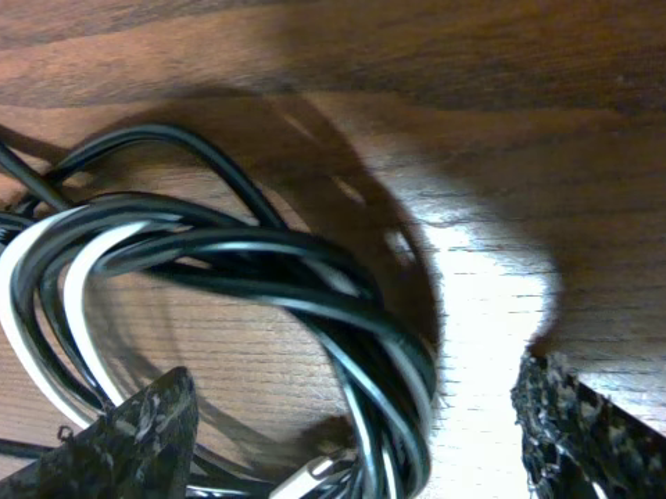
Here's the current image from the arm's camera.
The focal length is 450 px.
Q: If I'm looking through this camera, how far away is the surface at (92, 81)?
A) 9.9 centimeters
B) 13.9 centimeters
A: A
Q: What's the range from the camera to the surface at (260, 157)?
A) 9.3 centimeters
B) 21.0 centimeters
C) 13.9 centimeters
A: A
Q: The surface at (58, 161) and the surface at (401, 122): which is further from the camera?
A) the surface at (58, 161)
B) the surface at (401, 122)
A: A
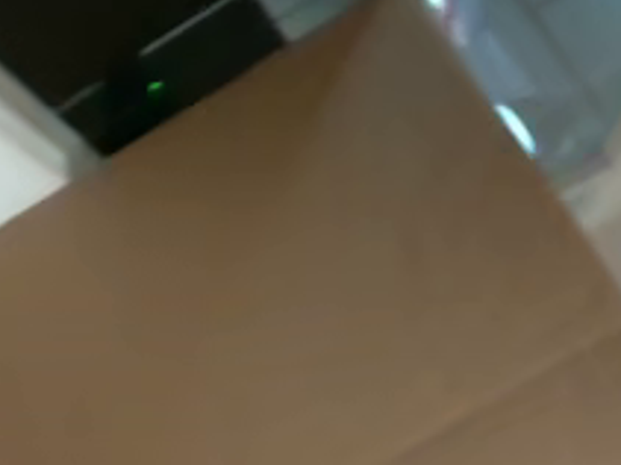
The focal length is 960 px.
Q: If I'm looking through this camera, how far away is the surface at (27, 104)?
A) 89.7 centimeters
B) 44.0 centimeters
A: A
Q: What's the range from the camera to the surface at (104, 381)?
A) 24.4 centimeters
B) 48.2 centimeters
C) 12.3 centimeters
D) 95.5 centimeters
A: D
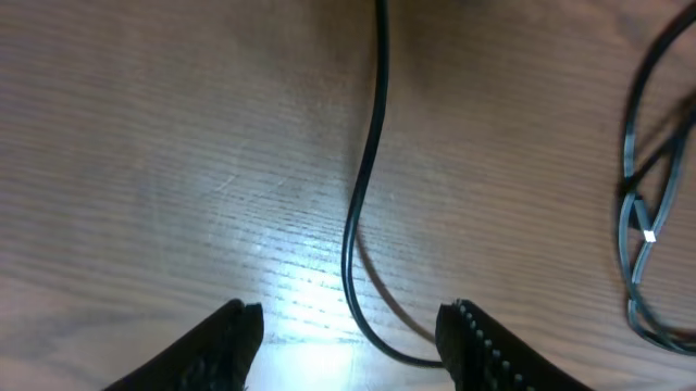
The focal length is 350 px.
Q: If I'm looking through this camera, how far away is the surface at (571, 375)?
A) 22.0 centimeters
B) 35.1 centimeters
A: A
Q: What's the range from the camera to the surface at (5, 116)?
A) 89.8 centimeters
B) 28.1 centimeters
C) 50.3 centimeters
D) 15.7 centimeters
A: D
